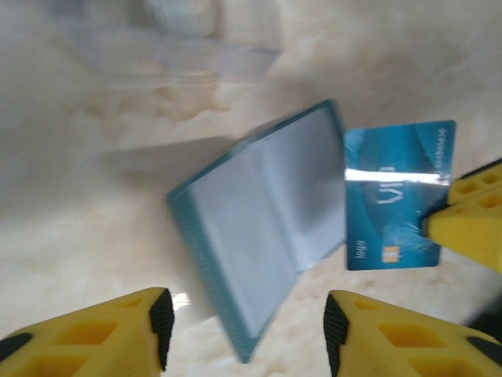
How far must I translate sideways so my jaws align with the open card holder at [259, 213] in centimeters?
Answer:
0.7 cm to the right
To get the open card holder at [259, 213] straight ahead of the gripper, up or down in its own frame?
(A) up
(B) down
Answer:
(B)
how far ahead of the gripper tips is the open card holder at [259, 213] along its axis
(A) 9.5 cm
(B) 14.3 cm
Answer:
(A)
